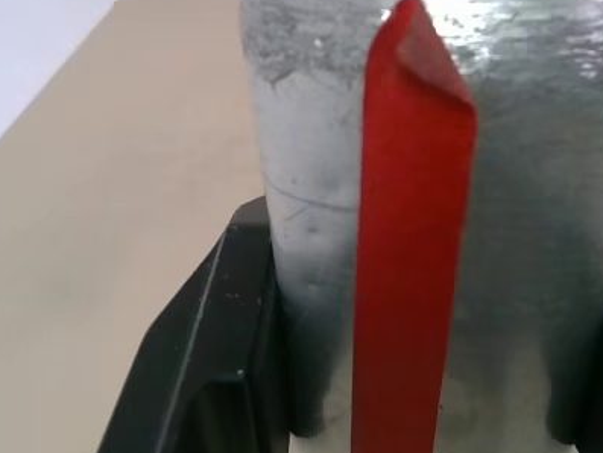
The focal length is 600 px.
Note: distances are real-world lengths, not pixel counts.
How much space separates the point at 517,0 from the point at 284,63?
0.023 m

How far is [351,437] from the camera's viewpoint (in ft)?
0.233

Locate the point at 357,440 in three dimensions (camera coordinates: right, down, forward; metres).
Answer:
(0.007, 0.024, 0.070)

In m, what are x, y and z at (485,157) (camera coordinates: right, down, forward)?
(0.017, -0.006, 0.053)

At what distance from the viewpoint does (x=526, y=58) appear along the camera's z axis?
0.169 feet

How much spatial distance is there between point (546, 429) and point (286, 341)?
33mm

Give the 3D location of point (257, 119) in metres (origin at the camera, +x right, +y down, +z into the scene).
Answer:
(-0.005, -0.012, 0.064)

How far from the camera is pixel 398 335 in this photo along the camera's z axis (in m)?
0.061

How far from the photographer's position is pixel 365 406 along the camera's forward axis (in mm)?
66

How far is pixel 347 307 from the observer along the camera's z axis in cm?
6.4

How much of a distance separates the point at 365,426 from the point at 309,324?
0.51 inches

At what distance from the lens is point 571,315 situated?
0.202 ft

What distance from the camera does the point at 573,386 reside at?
2.70 inches

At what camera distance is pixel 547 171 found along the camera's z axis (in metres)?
0.054

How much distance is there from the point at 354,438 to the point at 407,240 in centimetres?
2.7

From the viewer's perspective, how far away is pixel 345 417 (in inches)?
2.87

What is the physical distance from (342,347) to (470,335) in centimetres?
1.4
